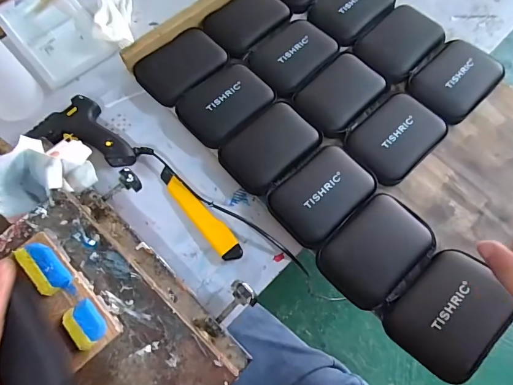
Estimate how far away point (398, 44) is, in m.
0.540
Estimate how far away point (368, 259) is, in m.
0.422
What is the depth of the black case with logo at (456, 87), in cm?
52.4
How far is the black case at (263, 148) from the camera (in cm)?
49.7
